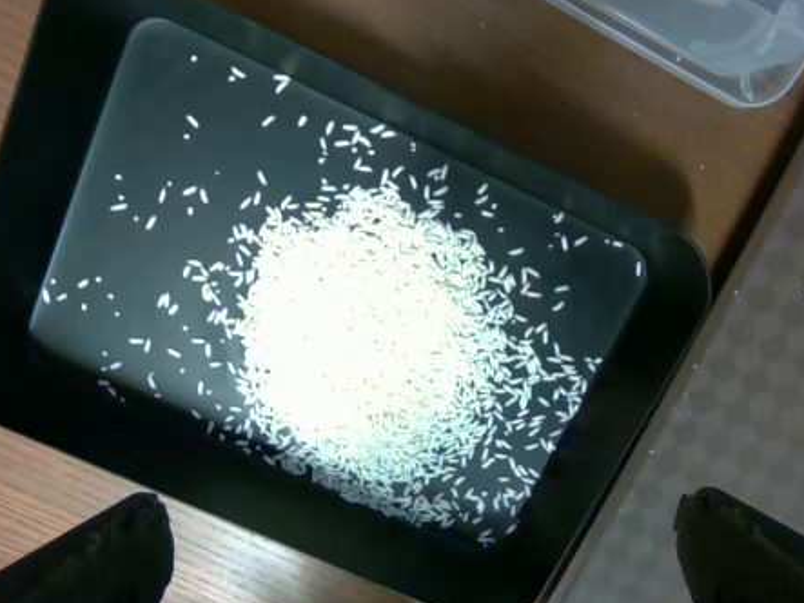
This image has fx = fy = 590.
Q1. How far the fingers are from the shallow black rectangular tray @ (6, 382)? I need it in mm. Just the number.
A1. 245

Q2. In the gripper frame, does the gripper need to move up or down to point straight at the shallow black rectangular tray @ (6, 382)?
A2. down

